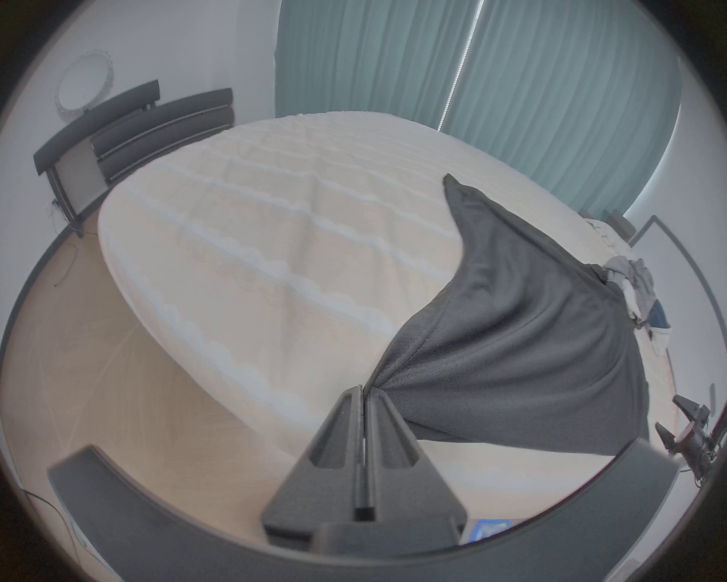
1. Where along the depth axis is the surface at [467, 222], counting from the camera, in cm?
around 23.5 centimeters
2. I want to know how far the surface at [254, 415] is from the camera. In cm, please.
around 9.7 centimeters
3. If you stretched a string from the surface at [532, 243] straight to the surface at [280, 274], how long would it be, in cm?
around 34.2 centimeters
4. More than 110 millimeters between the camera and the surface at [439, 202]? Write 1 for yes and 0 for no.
1
